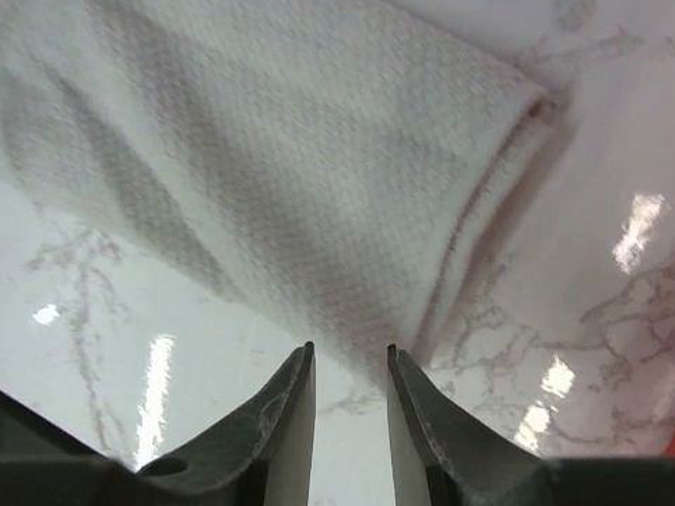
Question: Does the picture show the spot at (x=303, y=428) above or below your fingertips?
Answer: below

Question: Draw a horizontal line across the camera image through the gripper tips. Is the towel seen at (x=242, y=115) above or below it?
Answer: above

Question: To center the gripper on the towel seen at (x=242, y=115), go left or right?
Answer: left

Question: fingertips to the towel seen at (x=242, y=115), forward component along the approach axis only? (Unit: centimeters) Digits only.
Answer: 9.6

